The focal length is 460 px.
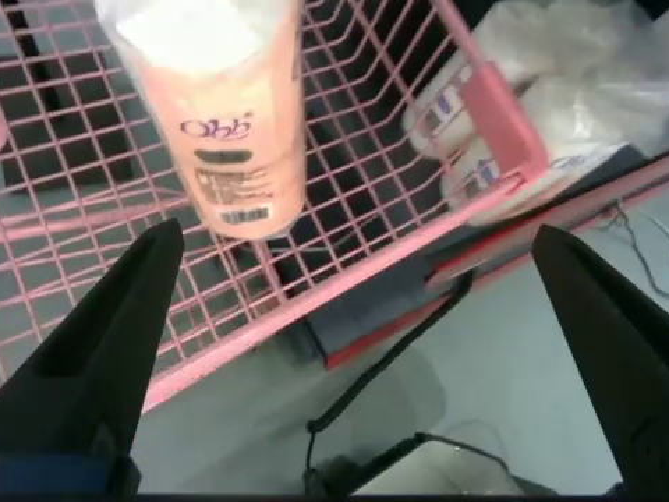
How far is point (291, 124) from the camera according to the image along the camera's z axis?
0.221 m

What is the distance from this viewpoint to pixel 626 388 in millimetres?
86

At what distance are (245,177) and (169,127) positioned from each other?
0.164 ft

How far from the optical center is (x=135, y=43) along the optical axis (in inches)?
6.07

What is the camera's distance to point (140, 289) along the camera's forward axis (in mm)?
97

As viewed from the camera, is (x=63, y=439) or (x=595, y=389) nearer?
(x=63, y=439)

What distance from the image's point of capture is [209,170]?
22.2cm

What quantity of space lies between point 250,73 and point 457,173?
0.346m

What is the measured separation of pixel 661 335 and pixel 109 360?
0.103 meters

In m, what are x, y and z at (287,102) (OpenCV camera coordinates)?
(-0.021, -0.065, 0.203)

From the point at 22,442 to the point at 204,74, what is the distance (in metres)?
0.132

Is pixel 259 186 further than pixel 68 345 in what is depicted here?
Yes

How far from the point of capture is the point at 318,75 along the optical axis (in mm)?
520

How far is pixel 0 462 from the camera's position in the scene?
0.060 m

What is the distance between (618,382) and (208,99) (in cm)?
15.5

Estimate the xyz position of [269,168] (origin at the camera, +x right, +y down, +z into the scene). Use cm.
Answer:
(-3.3, -4.2, 23.6)

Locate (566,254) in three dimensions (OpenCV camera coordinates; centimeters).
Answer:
(5.6, 0.1, 11.2)

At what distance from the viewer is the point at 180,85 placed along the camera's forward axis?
0.539ft

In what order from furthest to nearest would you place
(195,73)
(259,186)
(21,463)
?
(259,186), (195,73), (21,463)

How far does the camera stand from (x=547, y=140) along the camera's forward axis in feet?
1.254

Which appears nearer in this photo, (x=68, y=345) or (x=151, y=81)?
(x=68, y=345)

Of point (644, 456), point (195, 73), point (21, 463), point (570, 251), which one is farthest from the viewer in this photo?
point (195, 73)

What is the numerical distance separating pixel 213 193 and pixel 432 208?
29.2 centimetres
